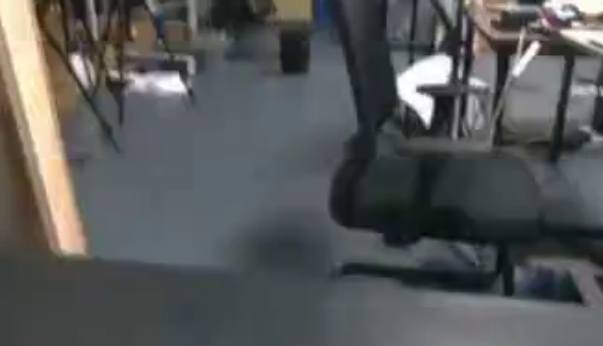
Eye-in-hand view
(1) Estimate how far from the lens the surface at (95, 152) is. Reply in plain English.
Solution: I'd say 3.44 m.
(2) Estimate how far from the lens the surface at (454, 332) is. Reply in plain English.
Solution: I'd say 0.41 m.
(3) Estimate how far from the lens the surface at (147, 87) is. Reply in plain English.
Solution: I'd say 4.79 m.
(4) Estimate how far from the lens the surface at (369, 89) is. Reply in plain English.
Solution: I'd say 1.47 m.
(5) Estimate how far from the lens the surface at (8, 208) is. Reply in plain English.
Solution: I'd say 1.21 m.
